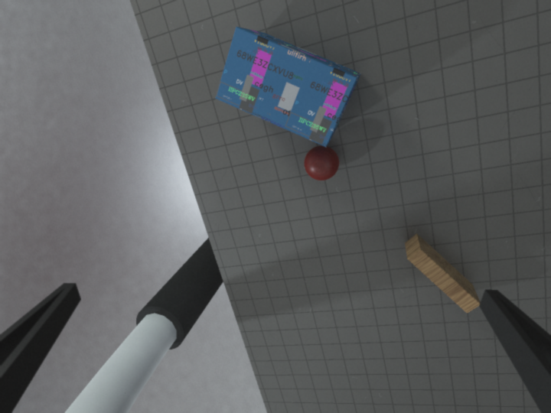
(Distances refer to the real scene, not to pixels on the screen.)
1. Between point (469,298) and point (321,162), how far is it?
244 mm
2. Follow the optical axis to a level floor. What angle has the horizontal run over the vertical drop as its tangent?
26 deg
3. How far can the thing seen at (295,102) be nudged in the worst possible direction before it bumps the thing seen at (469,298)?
170 mm
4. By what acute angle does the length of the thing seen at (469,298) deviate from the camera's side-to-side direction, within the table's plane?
40 deg
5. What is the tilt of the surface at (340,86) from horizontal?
0 deg
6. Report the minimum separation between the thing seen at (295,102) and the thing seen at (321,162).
18 mm
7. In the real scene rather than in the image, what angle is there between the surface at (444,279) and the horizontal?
0 deg
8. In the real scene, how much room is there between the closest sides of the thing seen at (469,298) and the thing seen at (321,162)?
133 mm
